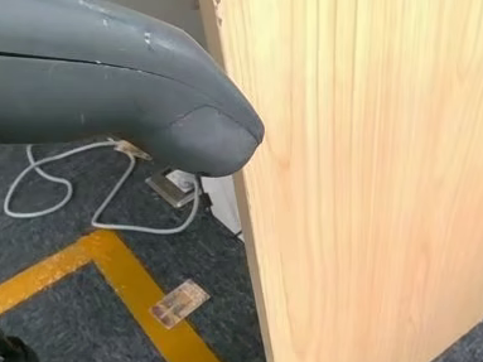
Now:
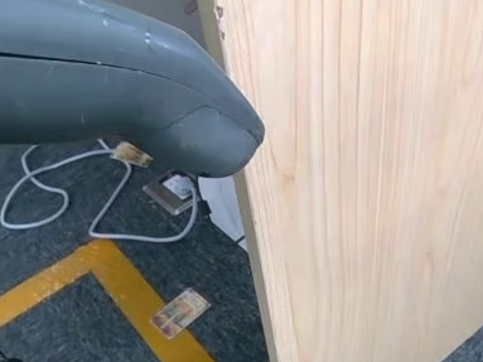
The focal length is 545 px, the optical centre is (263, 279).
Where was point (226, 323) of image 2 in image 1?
[224, 315]
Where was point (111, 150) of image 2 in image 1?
[115, 143]
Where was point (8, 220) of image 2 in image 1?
[12, 208]
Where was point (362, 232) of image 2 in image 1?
[356, 222]
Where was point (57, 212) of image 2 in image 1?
[60, 202]
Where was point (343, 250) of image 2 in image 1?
[337, 238]
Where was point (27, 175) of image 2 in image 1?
[31, 165]
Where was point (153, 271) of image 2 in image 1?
[153, 262]
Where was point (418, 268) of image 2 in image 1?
[412, 260]
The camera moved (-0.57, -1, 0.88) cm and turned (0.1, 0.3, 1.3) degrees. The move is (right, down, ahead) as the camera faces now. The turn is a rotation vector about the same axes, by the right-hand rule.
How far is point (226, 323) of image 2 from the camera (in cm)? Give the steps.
Match in image 1: (224, 315)
Lens distortion: small
Corrected for the turn = (224, 315) rotated by (-0.1, -0.3, -1.3) degrees = (222, 317)
Shift in y = 317 - 323 = -6 px, too small to triangulate
Depth by eye ~ 83.8 cm
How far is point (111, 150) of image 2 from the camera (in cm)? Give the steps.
Match in image 1: (115, 143)
Lens distortion: small
Corrected for the turn = (115, 143) rotated by (-0.1, -0.3, -1.3) degrees = (109, 147)
Shift in y = 147 - 150 = -3 px, too small to triangulate
Depth by eye ~ 111.3 cm
